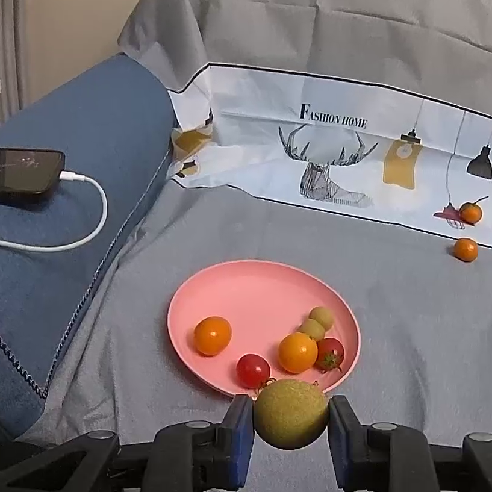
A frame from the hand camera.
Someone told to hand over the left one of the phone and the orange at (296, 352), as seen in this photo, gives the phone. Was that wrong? no
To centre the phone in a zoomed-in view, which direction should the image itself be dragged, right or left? right
